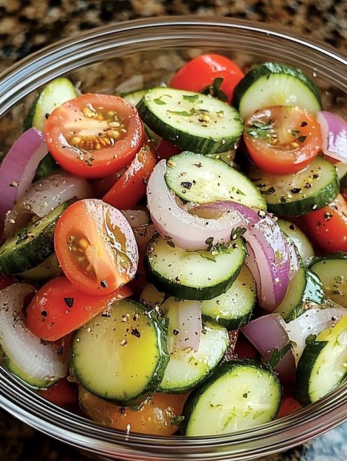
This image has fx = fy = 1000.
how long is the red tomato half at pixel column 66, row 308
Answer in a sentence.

The overall length of the red tomato half at pixel column 66, row 308 works out to 0.039m.

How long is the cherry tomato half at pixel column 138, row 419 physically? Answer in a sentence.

In real life, the cherry tomato half at pixel column 138, row 419 is about 0.036m long.

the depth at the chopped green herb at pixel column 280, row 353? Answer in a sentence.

The z-distance from the camera to the chopped green herb at pixel column 280, row 353 is 0.374m.

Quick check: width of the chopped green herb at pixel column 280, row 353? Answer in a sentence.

The width of the chopped green herb at pixel column 280, row 353 is 0.005m.

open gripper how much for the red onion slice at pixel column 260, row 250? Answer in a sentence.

To fit around the red onion slice at pixel column 260, row 250, the fingers should spread 0.016m.

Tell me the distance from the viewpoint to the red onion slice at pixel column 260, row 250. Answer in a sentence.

Along the camera's viewing axis, the red onion slice at pixel column 260, row 250 is 0.372m out.

